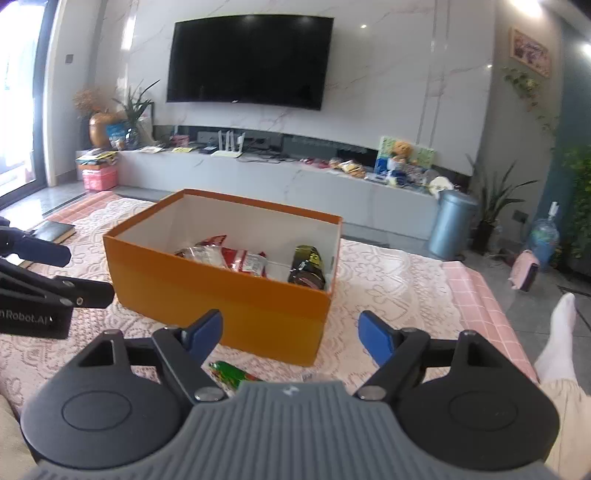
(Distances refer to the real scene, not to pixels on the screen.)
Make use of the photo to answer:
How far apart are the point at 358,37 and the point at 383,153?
33.44 inches

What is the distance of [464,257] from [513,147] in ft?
3.355

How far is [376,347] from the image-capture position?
0.106 m

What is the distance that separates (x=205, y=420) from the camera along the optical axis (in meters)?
0.048

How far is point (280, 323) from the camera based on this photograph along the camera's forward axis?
27.7 cm

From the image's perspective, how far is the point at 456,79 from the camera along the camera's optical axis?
4.533ft

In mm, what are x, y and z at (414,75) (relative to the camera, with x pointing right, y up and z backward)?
(823, 1167, -1448)

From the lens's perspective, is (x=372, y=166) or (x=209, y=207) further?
(x=372, y=166)

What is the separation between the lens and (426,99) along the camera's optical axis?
4.958ft

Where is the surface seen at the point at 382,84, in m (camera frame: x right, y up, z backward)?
(0.606, 1.097, -1.525)

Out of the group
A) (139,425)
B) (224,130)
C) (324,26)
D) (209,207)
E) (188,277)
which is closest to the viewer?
(139,425)

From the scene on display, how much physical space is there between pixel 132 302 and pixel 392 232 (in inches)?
65.72

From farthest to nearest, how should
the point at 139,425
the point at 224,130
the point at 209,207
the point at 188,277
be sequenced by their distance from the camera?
the point at 224,130 → the point at 209,207 → the point at 188,277 → the point at 139,425

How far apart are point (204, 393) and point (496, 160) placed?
2.290 meters

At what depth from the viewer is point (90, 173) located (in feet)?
5.684

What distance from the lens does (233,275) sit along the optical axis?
0.860 feet

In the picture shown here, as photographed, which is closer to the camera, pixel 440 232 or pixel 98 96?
pixel 440 232

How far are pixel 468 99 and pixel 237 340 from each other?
2.073 m

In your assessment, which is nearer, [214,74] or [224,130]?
[214,74]

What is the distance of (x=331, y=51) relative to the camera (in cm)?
147.7

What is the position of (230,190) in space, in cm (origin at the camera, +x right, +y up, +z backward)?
(-41.4, 40.2, -182.6)

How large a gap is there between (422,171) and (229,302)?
180.3 centimetres

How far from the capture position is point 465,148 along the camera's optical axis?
1.605 m
